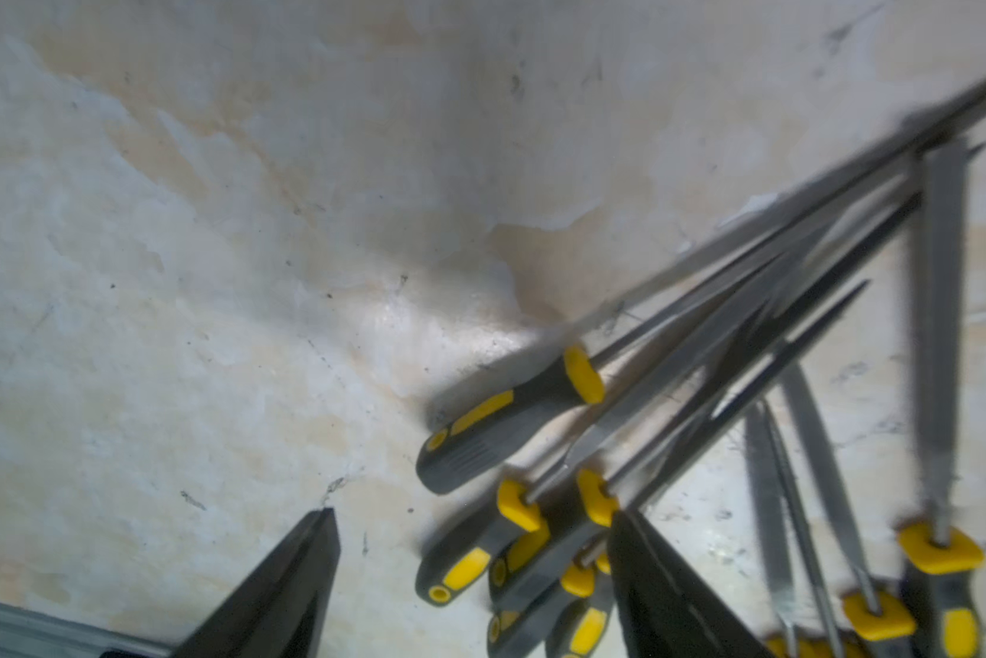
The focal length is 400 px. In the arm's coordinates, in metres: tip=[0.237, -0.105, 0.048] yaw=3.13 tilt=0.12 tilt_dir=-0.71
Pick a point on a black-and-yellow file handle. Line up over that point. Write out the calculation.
Black-and-yellow file handle: at (464, 449)
Spot straight below the gripper: (489, 455)
Error right in the image: about -0.008 m
Error up in the image: about 0.002 m
Image right, in the arm's axes = (cos(yaw), sin(yaw)) = (cos(3.13), sin(3.13)) = (-1.000, 0.012)
Image up, in the arm's axes = (-sin(yaw), cos(yaw)) = (-0.012, -1.000)
Move = error right * image right + error up * image up = -0.008 * (-1.000, 0.012) + 0.002 * (-0.012, -1.000) = (0.008, -0.002) m
Goal = tip + move = (0.237, -0.105) + (0.008, -0.002) = (0.245, -0.107) m
Distance to move = sqrt(0.008^2 + (-0.002)^2) = 0.008 m
Lined up before moving (within 0.02 m)? 0.008 < 0.02, so yes
